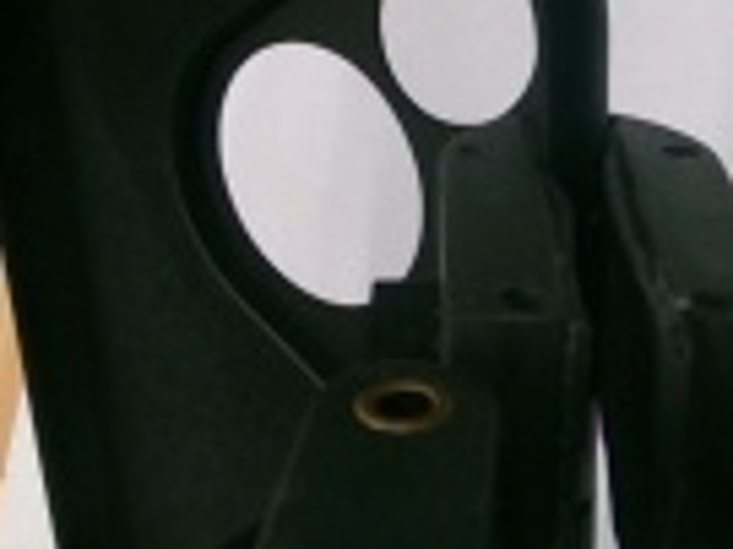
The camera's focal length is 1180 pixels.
Between point <247, 198> and point <545, 285>, the more distant from the lens is point <247, 198>.
Between point <665, 241> and point <100, 535>, the more distant from the lens is point <100, 535>.
Point <730, 366> lies at roughly 8 cm from the camera.
